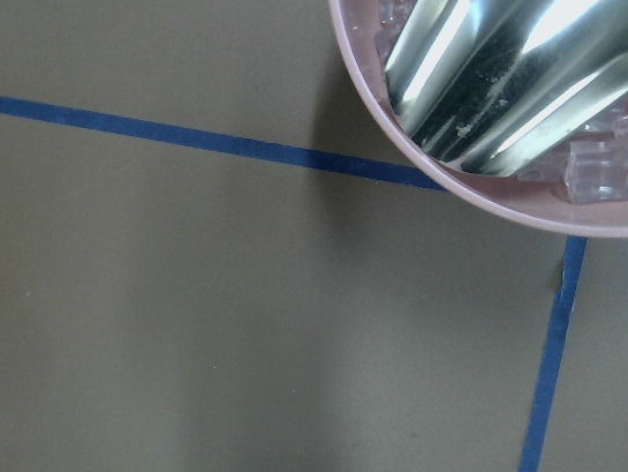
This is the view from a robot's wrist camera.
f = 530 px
depth excess of pixel (x=193, y=54) over pixel (x=508, y=13): 8.9cm
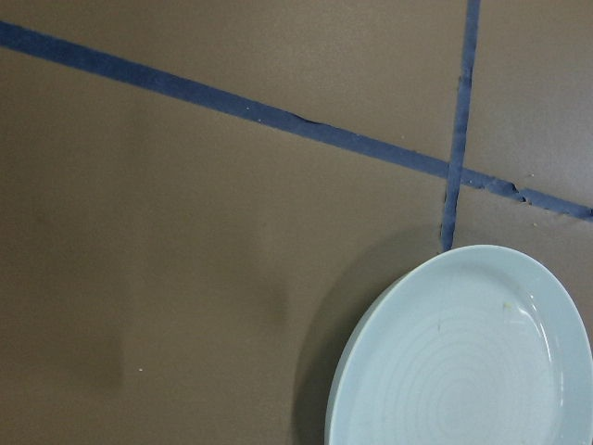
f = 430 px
depth excess of pixel (x=378, y=29) over pixel (x=51, y=430): 6.6cm
